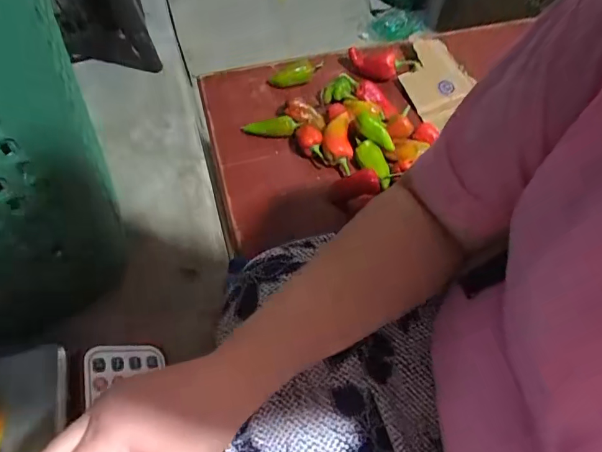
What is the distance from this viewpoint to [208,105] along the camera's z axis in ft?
2.539

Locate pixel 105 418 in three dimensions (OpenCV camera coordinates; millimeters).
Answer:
(-110, 109, 251)

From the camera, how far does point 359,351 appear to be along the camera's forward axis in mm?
351

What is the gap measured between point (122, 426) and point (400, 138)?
540mm

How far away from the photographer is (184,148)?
0.676 metres

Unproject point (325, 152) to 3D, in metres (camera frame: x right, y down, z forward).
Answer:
(0.035, -0.106, 0.641)

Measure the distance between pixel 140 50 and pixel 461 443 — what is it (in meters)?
0.841

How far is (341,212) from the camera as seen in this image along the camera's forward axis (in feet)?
2.031

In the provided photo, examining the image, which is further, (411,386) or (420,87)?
(420,87)

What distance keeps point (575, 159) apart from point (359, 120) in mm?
447

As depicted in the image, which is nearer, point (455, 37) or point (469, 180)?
point (469, 180)

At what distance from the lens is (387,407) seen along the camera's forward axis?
344 mm

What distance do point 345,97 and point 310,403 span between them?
0.510m

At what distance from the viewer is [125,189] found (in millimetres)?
631

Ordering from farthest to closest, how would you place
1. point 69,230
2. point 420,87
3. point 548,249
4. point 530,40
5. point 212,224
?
1. point 420,87
2. point 212,224
3. point 69,230
4. point 530,40
5. point 548,249

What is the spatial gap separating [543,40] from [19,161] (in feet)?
1.192

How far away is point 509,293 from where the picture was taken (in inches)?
10.37

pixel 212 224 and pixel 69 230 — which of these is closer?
pixel 69 230

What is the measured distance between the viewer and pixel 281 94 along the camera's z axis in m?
0.781

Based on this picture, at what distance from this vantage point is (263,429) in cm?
33.9

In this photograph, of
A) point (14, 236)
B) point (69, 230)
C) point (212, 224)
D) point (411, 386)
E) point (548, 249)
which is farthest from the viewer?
point (212, 224)

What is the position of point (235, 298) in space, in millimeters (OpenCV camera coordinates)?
(-59, 65, 400)

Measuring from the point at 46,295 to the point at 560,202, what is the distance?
1.608 feet
